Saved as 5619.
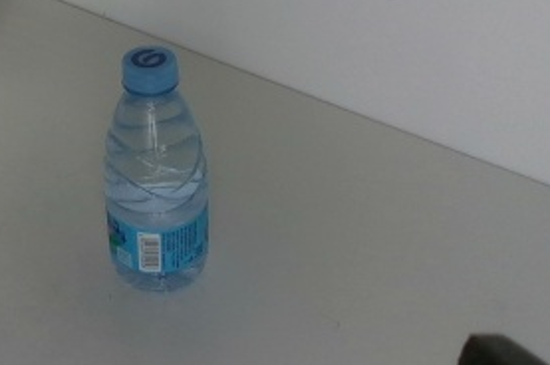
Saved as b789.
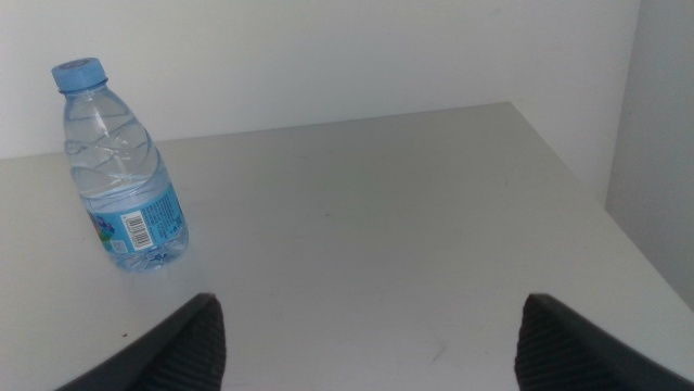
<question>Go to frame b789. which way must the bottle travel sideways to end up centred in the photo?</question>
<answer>Right</answer>
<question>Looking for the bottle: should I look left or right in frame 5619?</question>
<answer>Left</answer>
